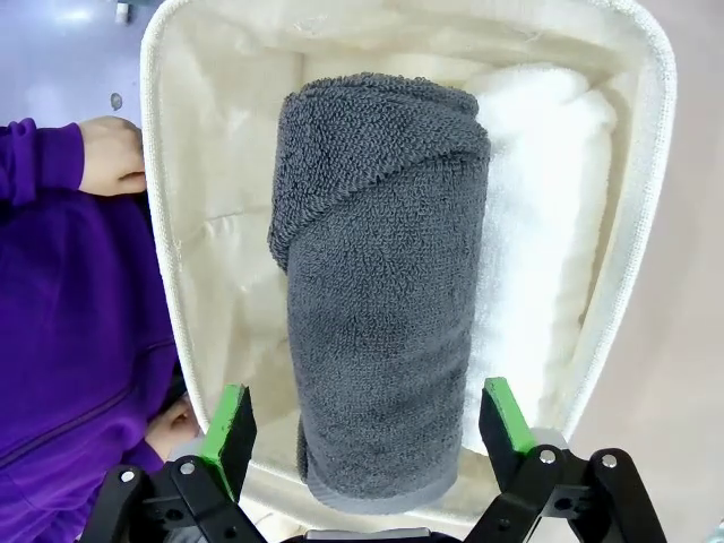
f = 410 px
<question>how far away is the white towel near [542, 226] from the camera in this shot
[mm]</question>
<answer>162</answer>
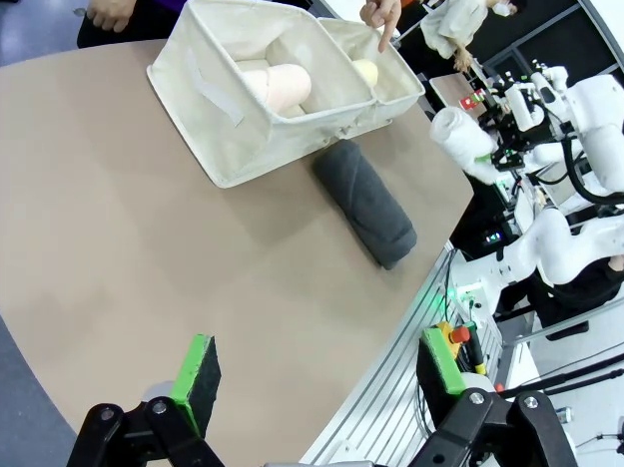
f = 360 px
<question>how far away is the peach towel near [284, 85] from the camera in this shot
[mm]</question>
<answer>510</answer>
